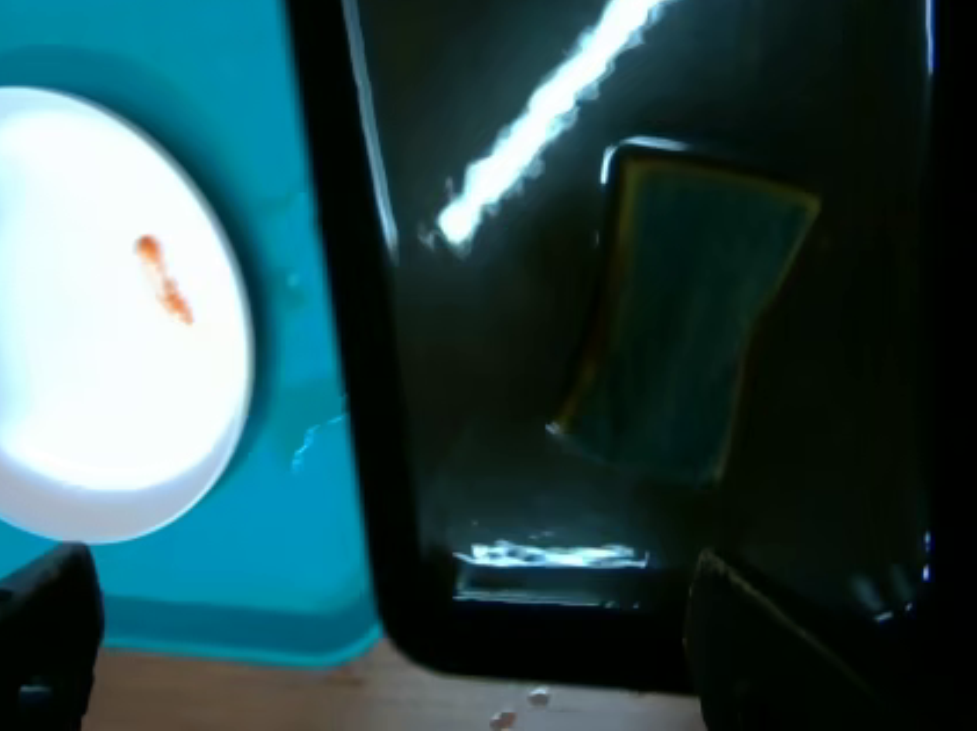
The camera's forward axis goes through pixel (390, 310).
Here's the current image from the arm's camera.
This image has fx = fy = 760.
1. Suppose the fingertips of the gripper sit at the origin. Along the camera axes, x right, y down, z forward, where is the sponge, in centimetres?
(9.6, -3.4, 14.7)
